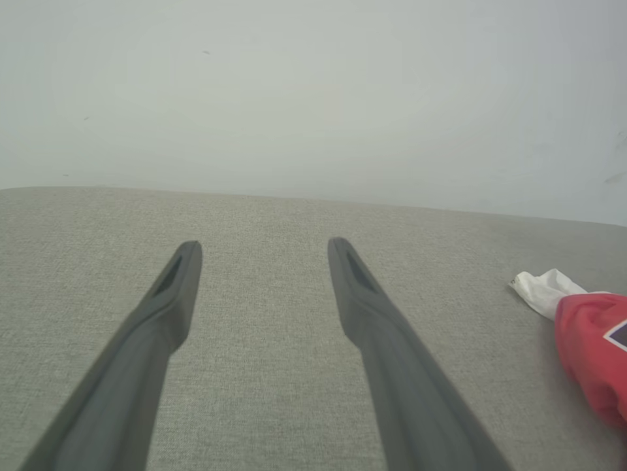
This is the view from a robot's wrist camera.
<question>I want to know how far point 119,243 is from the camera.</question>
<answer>12.0 inches.</answer>
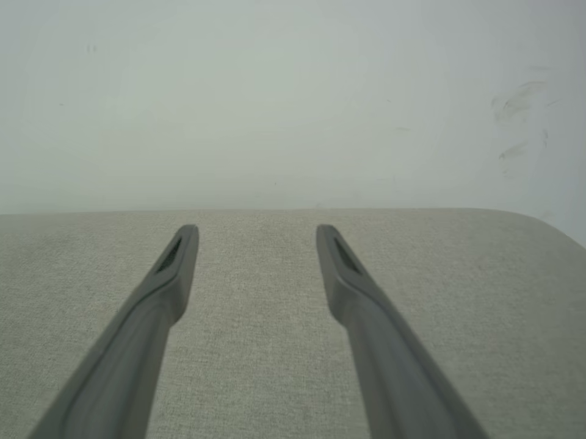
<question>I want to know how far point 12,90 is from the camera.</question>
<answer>19.9 inches.</answer>
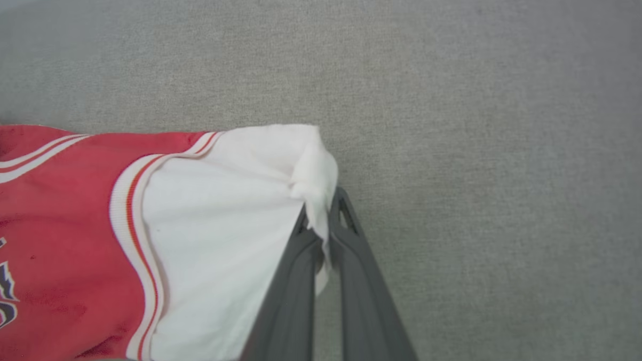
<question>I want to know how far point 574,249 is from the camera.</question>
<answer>5.7 inches.</answer>
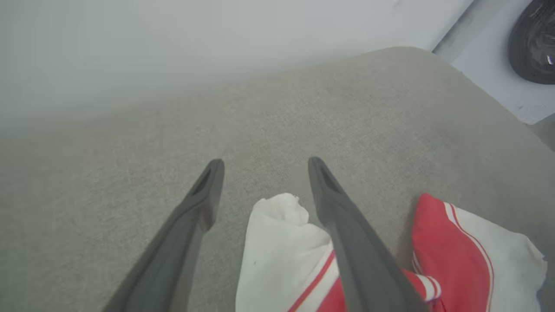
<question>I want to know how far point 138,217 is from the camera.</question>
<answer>7.3 inches.</answer>
